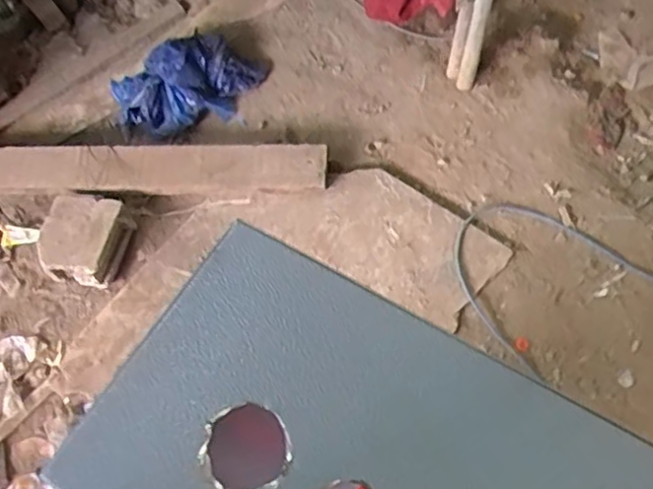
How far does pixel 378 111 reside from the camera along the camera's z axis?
1700mm

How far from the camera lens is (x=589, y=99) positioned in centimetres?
173.0

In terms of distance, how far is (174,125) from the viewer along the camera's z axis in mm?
1655

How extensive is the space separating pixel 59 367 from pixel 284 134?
79.2 cm

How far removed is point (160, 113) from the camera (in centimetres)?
163.3

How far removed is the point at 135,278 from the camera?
153.8cm

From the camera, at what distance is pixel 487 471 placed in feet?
1.170

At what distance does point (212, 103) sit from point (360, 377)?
1.391 metres

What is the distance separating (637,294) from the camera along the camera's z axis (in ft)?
4.766

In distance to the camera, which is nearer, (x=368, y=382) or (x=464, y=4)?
(x=368, y=382)

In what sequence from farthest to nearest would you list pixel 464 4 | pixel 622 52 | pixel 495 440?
pixel 622 52 → pixel 464 4 → pixel 495 440

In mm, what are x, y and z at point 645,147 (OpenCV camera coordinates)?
(824, -251, 1669)

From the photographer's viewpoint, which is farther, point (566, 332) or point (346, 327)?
point (566, 332)

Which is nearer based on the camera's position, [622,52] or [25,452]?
[25,452]

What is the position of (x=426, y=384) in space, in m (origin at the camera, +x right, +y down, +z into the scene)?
(0.059, 0.083, 0.380)

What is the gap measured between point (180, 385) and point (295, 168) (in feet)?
3.918

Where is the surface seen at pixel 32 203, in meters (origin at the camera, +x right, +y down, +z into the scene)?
(-0.733, -0.102, 1.609)

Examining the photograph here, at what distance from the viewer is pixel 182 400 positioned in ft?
1.257

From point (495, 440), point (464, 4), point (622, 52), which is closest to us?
point (495, 440)

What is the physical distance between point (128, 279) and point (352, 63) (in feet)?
2.819

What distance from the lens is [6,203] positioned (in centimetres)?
164.1

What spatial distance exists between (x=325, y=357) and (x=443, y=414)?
3.02 inches

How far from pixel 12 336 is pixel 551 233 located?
127.3 cm
